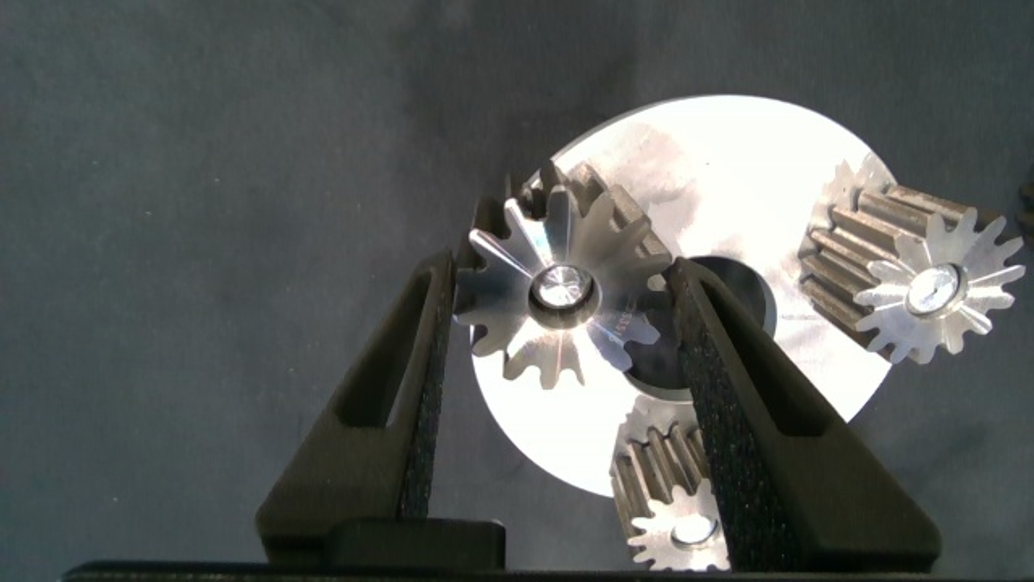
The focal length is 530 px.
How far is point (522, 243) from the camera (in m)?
0.115
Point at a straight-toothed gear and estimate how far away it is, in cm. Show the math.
Location: (558, 293)
Edge pixels: (486, 354), (645, 217)
Size in pixels = √((645 − 486)² + (354 − 217)²) = 210 px
True size ≈ 4.9 cm
Depth = focal length × true size / size in pixels = 530 × 4.9 / 210 = 12.4 cm
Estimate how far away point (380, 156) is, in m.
0.141
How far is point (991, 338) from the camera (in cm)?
17.6
